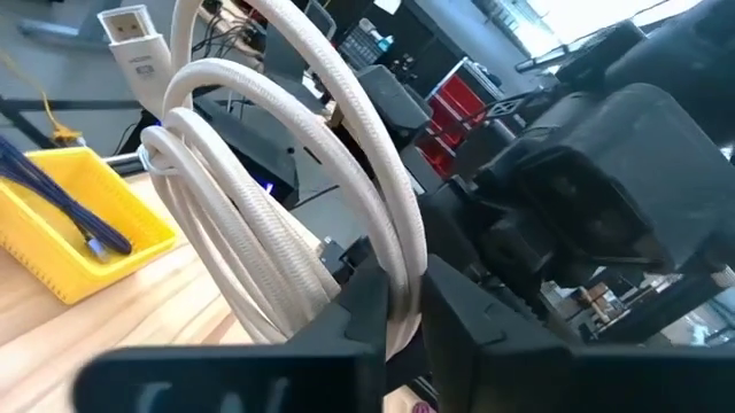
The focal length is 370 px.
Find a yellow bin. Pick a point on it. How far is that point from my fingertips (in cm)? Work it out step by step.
Where the fingertips would meet: at (405, 274), depth: about 11.0 cm
Yellow bin: at (41, 240), depth: about 32.5 cm
Forward = object depth - fingertip depth = 32.5 - 11.0 = 21.5 cm
Right of the fingertips: about -30.0 cm
Down from the fingertips: about 0.8 cm
Total distance = sqrt(forward^2 + right^2 + down^2) = sqrt(21.5^2 + (-30.0)^2 + 0.8^2) = 36.9 cm
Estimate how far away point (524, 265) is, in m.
0.15
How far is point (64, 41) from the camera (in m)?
2.04
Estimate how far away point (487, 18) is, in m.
3.62
